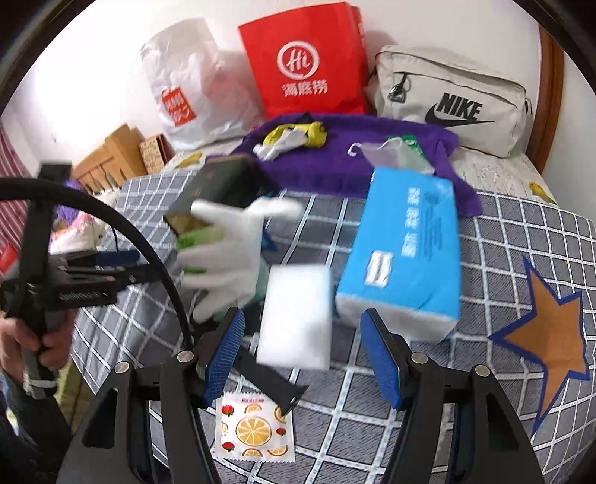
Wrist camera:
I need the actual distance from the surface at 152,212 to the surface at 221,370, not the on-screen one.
39.4 cm.
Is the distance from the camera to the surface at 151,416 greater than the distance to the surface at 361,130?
Nope.
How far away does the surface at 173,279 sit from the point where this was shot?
25.1 cm.
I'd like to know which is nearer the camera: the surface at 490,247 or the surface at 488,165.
The surface at 490,247.
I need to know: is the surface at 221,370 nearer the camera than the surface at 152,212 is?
Yep.
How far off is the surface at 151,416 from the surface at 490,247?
40.5 cm.
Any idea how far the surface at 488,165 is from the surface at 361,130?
25.1 cm.
